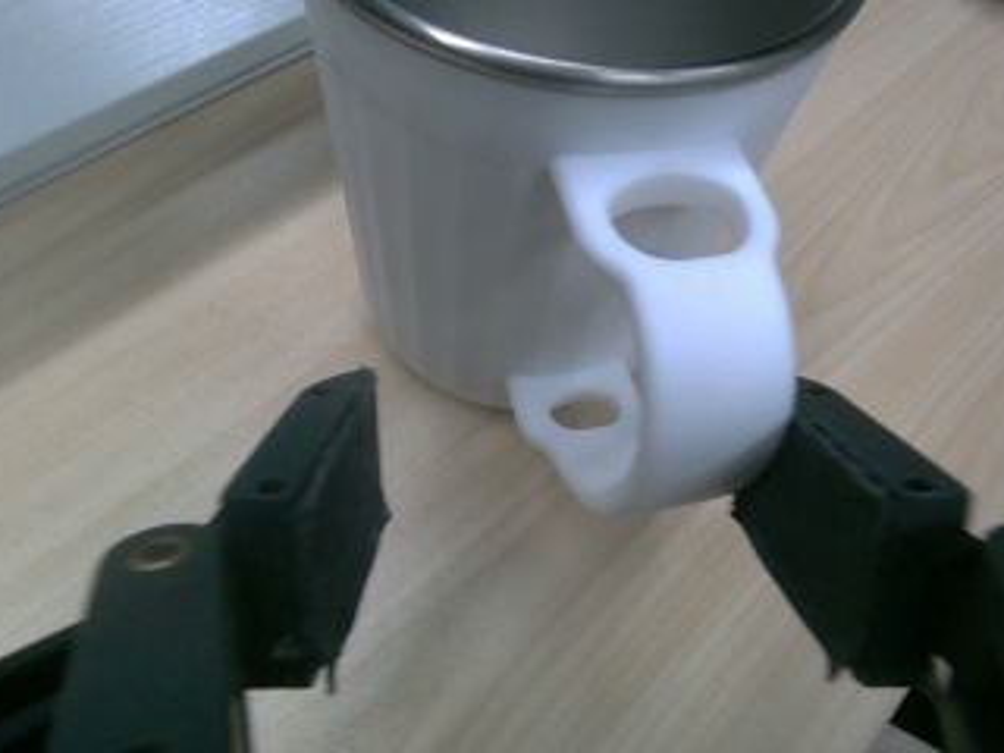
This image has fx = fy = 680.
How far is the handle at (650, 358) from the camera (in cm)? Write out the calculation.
Actual size ≈ 4.3 cm
Edge pixels: (634, 155), (662, 506)
Size in the image = sqrt((662 - 634)^2 + (506 - 155)^2) = 352 px
Depth = focal length * actual size / size in the image = 680 * 4.3 / 352 = 8.3 cm
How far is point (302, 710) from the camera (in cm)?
13.7
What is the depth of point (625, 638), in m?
0.148
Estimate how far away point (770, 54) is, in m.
0.091
